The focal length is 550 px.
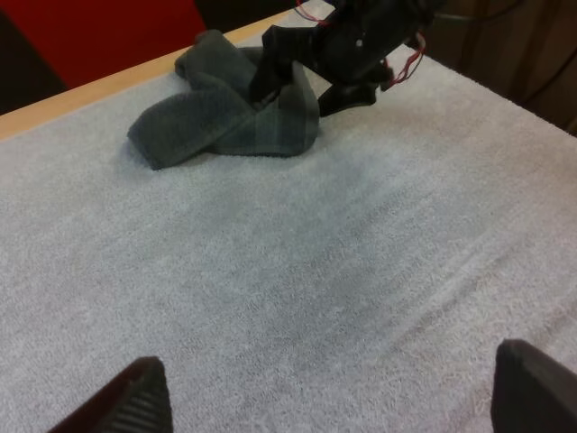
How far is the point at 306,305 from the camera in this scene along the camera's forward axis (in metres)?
0.387

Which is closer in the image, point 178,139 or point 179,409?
point 179,409

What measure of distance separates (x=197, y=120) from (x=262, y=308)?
19.7cm

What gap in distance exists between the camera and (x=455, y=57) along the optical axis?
61.30 inches

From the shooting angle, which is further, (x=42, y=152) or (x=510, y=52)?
(x=510, y=52)

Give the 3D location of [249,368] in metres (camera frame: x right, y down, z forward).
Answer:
(-0.033, 0.092, 0.356)

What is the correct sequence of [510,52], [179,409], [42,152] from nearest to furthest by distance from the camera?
[179,409]
[42,152]
[510,52]

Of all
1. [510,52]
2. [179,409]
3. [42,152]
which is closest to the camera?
[179,409]

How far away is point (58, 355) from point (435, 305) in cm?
25.5

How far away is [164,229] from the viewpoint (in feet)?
1.388

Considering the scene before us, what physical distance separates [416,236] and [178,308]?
0.621 feet

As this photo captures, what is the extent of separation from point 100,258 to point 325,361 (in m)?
0.180

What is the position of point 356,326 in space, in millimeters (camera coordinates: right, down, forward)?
(39, 69, 379)

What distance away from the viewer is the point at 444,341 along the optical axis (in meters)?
0.374

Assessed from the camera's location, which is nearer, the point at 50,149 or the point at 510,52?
the point at 50,149

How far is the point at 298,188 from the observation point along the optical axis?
0.457 meters

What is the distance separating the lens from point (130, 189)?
1.462 ft

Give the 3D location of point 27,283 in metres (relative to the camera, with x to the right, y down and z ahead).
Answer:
(-0.191, 0.040, 0.387)

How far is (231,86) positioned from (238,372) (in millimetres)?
285

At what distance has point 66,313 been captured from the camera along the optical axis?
37.4cm

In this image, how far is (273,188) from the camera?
1.491 feet

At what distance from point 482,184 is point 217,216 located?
225 mm

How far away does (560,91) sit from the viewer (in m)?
1.342
